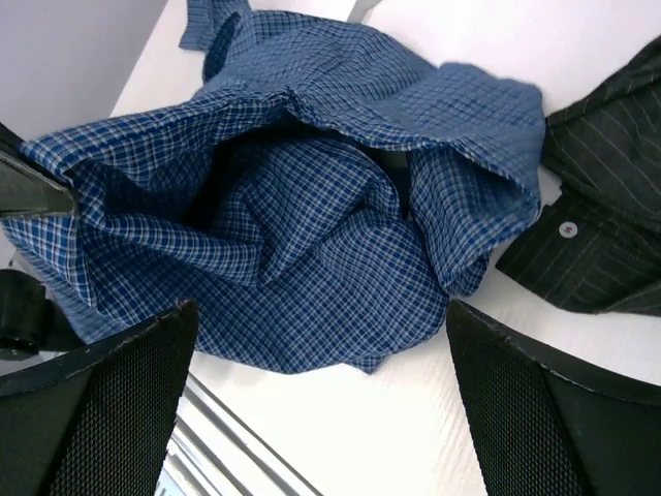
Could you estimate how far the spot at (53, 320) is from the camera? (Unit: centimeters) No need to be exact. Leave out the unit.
47
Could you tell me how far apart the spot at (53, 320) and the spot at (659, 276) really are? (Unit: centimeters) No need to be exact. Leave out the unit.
57
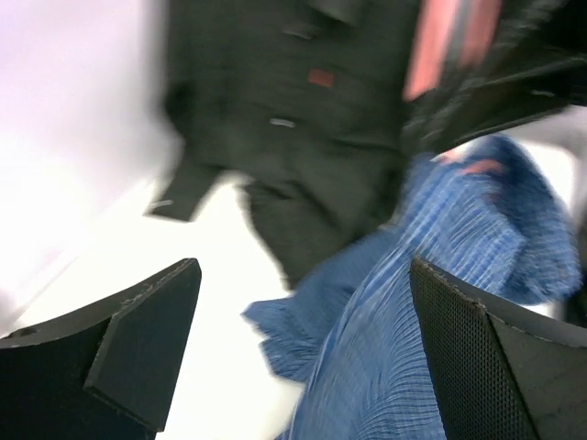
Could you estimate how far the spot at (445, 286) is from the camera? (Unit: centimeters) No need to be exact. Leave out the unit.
11
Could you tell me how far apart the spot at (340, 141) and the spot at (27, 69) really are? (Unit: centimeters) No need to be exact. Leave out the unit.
48
